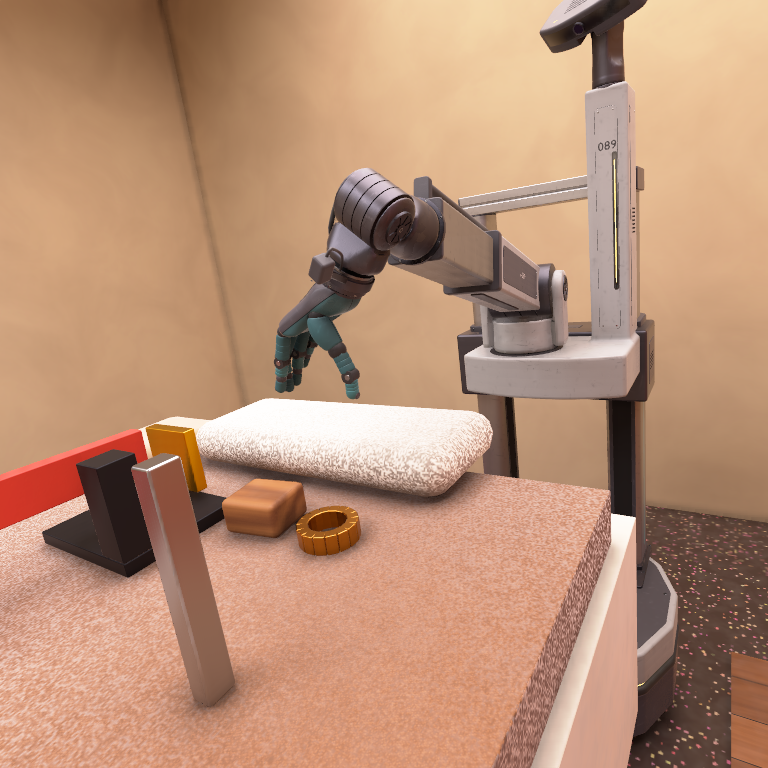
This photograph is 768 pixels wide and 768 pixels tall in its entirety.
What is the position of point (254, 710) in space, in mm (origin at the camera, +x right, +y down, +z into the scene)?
(-108, 271, 430)

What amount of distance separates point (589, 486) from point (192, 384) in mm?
2191

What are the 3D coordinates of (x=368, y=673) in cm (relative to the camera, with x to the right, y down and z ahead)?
(-1.4, 25.3, 45.2)

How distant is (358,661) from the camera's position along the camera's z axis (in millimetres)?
467

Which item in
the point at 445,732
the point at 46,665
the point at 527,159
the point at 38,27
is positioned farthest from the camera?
the point at 38,27

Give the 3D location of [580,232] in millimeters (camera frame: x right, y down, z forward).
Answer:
(753, -581, 1985)

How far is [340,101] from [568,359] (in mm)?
1906

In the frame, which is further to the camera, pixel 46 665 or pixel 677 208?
pixel 677 208

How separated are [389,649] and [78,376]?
2499 mm

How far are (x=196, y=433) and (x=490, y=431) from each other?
1.951 feet

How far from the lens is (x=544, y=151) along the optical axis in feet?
6.47

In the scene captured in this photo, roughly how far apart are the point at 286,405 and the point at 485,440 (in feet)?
1.38

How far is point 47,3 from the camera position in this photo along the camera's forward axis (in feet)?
7.62

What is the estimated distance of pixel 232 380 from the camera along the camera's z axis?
325.4cm

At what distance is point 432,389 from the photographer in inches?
100.11

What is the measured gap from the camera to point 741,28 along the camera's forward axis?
158.1 centimetres

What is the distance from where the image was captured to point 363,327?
104.86 inches

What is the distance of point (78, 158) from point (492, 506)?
266.6 cm

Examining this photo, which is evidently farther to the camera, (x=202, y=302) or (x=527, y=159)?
(x=202, y=302)

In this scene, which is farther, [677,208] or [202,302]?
[202,302]

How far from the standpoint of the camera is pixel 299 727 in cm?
40.9

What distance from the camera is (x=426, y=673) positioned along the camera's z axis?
0.44 meters

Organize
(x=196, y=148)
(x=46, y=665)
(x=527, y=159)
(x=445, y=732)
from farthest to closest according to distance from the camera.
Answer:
(x=196, y=148), (x=527, y=159), (x=46, y=665), (x=445, y=732)
